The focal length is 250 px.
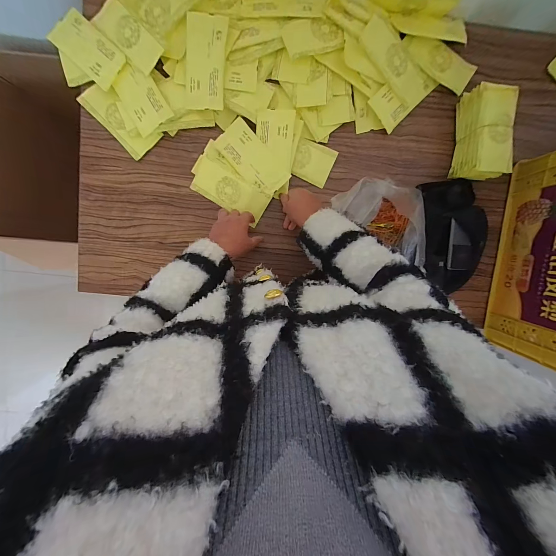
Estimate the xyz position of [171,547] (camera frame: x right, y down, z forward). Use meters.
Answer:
(-0.046, 0.116, 0.107)

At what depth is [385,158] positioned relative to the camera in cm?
59.5

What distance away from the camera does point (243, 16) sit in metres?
0.521

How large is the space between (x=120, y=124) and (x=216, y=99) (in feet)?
0.762

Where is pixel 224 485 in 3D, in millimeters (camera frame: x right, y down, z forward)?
(-28, 107, 128)

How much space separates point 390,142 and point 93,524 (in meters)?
0.735

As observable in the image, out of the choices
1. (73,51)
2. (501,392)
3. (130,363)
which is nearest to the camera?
(501,392)

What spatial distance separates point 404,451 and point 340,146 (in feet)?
1.997

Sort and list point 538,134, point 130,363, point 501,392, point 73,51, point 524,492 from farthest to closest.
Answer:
point 538,134 > point 73,51 > point 130,363 > point 501,392 > point 524,492

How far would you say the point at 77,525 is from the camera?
0.110m

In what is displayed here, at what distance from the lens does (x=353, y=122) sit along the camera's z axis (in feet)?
1.903

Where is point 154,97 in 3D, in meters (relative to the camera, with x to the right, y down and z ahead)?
(-0.266, -0.389, 0.538)

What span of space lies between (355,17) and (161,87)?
0.426m

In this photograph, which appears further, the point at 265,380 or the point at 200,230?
the point at 200,230

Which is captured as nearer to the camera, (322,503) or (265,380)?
(322,503)

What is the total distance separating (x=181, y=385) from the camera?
0.581ft

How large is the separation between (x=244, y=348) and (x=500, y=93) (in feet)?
2.313

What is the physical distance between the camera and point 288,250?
617 millimetres

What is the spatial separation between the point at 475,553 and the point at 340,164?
622 millimetres

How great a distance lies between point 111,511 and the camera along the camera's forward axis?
0.116m

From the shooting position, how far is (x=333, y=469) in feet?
0.490

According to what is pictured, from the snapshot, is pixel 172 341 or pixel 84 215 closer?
pixel 172 341

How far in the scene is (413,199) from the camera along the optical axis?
20.52 inches
